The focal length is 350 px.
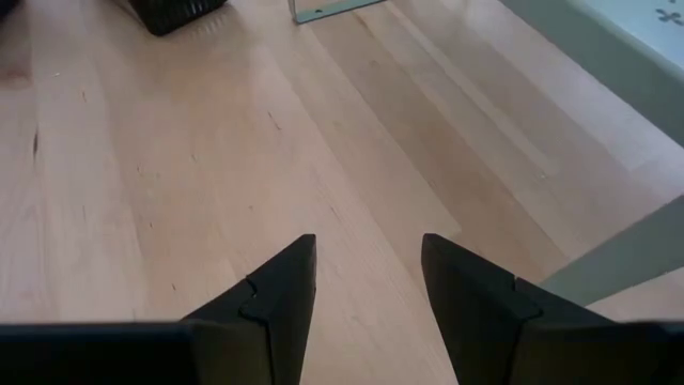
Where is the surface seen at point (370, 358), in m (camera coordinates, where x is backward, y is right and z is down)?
(-0.185, 0.016, 0.089)

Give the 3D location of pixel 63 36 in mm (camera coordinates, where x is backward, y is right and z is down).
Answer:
(-315, -254, -141)

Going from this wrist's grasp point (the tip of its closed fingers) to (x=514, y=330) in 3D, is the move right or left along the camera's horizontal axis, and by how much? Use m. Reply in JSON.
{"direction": "right", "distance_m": 0.020}

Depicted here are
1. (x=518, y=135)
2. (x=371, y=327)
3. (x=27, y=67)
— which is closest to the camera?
(x=371, y=327)

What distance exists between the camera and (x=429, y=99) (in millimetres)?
285

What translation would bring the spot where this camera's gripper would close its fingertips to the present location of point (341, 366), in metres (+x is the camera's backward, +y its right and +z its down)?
(-0.073, -0.010, 0.074)

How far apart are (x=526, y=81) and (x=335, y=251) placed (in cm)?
22.8

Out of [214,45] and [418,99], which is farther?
[214,45]

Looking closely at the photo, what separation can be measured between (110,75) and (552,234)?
36.2 cm

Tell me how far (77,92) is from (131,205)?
0.422ft

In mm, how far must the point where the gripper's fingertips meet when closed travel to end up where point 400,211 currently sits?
126

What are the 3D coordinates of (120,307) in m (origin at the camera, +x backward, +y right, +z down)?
(-0.195, -0.125, 0.066)

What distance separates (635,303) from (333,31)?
31.0 cm

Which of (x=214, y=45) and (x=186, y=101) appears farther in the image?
(x=214, y=45)

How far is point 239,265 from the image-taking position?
0.209 meters

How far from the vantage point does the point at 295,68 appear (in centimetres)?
30.1

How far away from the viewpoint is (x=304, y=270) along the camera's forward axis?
8.3 centimetres

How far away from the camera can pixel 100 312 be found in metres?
0.193

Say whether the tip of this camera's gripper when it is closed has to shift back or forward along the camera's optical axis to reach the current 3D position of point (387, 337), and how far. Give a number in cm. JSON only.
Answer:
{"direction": "forward", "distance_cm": 8.1}

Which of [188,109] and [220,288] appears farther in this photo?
[188,109]

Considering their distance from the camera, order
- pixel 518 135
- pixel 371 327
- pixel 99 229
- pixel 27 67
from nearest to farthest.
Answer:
1. pixel 371 327
2. pixel 99 229
3. pixel 518 135
4. pixel 27 67

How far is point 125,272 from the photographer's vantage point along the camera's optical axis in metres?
0.205

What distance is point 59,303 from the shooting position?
0.195m

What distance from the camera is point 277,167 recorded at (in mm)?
247

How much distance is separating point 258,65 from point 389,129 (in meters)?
0.130

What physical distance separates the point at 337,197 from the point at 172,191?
0.366 ft

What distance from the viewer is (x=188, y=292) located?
7.88 inches
